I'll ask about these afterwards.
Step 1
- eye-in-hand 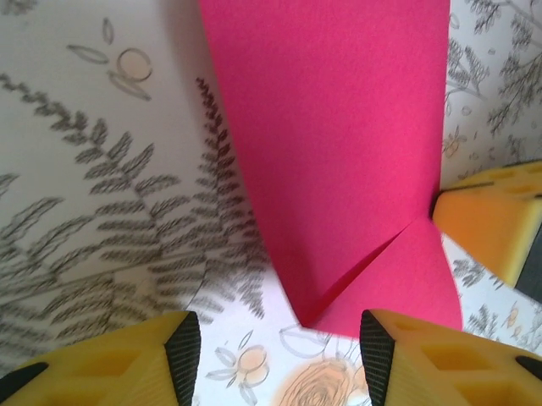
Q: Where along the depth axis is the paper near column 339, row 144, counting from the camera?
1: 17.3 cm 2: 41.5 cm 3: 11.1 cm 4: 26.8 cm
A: 3
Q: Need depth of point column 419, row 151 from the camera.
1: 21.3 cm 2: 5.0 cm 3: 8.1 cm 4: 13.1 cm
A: 4
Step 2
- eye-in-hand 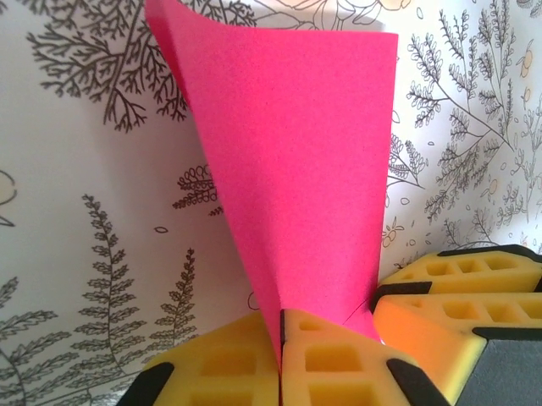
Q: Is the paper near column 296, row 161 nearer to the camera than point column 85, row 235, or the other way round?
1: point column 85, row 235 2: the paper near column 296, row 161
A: 1
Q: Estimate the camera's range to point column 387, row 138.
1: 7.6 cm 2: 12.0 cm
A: 2
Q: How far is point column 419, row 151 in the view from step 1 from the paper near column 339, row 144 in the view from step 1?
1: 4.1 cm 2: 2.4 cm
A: 1
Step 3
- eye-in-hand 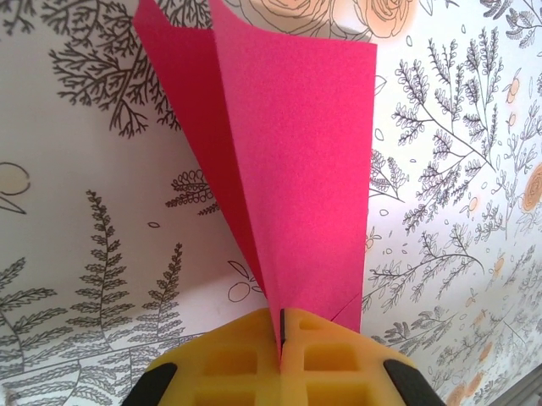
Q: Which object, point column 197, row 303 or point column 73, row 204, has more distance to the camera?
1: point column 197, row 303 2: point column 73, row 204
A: 1
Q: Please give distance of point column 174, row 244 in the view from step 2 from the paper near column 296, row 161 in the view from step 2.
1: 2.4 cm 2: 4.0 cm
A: 2
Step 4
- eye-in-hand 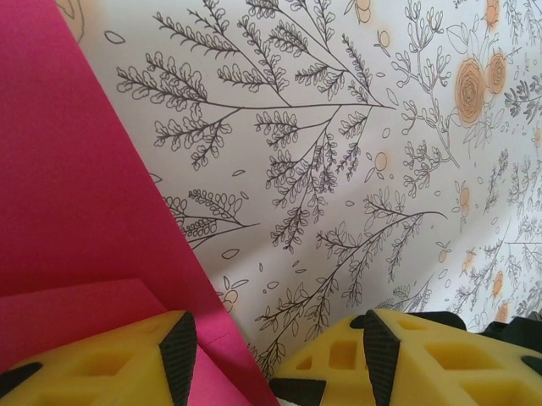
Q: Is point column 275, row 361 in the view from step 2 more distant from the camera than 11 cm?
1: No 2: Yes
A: 1
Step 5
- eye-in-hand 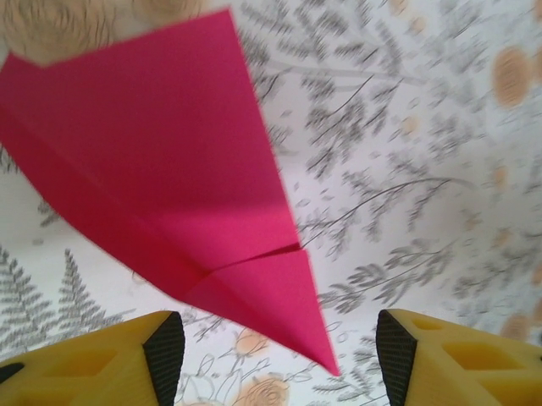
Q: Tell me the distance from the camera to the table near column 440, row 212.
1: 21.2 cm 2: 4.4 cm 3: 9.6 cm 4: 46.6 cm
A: 1
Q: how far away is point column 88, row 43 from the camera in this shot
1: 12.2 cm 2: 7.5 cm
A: 1
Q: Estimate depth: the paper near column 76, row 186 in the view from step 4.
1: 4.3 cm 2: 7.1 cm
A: 2
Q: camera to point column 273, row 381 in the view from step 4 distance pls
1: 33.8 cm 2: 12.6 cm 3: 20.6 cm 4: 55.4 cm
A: 2
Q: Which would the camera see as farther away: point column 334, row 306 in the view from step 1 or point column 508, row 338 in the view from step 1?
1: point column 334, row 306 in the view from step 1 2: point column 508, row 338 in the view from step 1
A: 2
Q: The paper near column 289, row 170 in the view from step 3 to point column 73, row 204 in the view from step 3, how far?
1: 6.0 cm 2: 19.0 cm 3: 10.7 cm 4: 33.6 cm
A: 1
